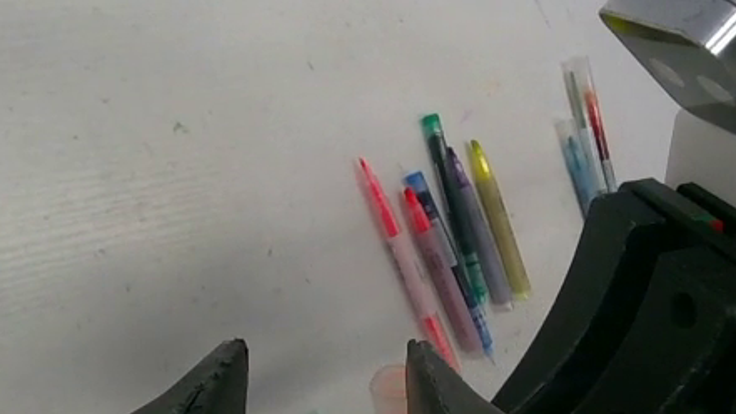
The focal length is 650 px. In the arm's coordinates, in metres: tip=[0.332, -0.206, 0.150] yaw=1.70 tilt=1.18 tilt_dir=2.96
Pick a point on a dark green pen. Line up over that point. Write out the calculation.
Dark green pen: pixel (431, 124)
Where the gripper would land: (127, 365)
Offset right in the image ≈ 0.163 m
Offset up in the image ≈ 0.143 m
Image right, in the arm's axes = (cos(yaw), sin(yaw)) = (cos(1.70), sin(1.70)) = (-0.129, 0.992)
Image up, in the arm's axes = (-sin(yaw), cos(yaw)) = (-0.992, -0.129)
Move = offset right × image right + offset up × image up = 0.163 × (-0.129, 0.992) + 0.143 × (-0.992, -0.129) = (-0.163, 0.143) m
New position = tip + move = (0.332, -0.206) + (-0.163, 0.143) = (0.169, -0.063) m
Length of the move = √((-0.163)² + 0.143²) = 0.217 m
Lined up before moving (within 0.02 m)? 0.217 ≥ 0.02, so no
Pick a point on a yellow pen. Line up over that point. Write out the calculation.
Yellow pen: pixel (486, 184)
Where the gripper would land: (127, 365)
Offset right in the image ≈ 0.210 m
Offset up in the image ≈ 0.116 m
Image right, in the arm's axes = (cos(yaw), sin(yaw)) = (cos(1.70), sin(1.70)) = (-0.129, 0.992)
Image up, in the arm's axes = (-sin(yaw), cos(yaw)) = (-0.992, -0.129)
Move = offset right × image right + offset up × image up = 0.210 × (-0.129, 0.992) + 0.116 × (-0.992, -0.129) = (-0.142, 0.193) m
New position = tip + move = (0.332, -0.206) + (-0.142, 0.193) = (0.190, -0.013) m
Length of the move = √((-0.142)² + 0.193²) = 0.240 m
Lined up before moving (within 0.02 m)? 0.240 ≥ 0.02, so no
